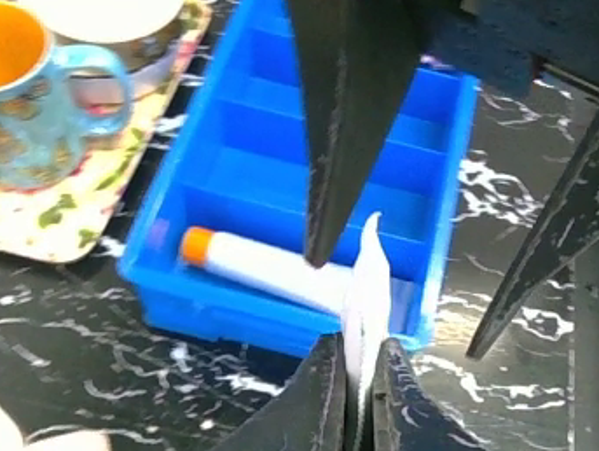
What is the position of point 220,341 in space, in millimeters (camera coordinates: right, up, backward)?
(-56, -84, -498)

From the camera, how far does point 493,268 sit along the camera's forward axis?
0.540 m

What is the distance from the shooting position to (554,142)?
0.613 metres

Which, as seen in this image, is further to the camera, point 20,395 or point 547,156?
point 547,156

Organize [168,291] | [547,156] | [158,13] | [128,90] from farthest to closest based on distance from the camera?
[547,156]
[158,13]
[128,90]
[168,291]

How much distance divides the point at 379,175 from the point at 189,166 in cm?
15.6

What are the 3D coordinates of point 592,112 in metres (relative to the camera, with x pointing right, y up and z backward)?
(0.282, 0.109, -0.635)

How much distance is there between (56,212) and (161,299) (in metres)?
0.142

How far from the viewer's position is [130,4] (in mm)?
573

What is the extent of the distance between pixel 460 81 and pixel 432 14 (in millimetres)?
386

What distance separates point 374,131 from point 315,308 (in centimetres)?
29.9

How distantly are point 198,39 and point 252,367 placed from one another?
0.318 metres

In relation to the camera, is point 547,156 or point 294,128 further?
point 547,156

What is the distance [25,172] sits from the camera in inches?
20.88

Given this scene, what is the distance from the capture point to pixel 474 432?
0.087 metres

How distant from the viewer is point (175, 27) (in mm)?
575

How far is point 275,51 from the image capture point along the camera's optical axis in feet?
1.947

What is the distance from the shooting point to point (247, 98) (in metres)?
0.610

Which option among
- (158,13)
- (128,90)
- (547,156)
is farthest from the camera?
(547,156)

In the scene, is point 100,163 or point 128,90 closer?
point 128,90

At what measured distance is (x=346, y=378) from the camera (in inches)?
4.52

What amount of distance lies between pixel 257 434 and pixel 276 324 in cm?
34.3

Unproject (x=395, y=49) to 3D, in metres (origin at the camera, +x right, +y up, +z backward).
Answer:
(0.027, 0.049, -0.194)
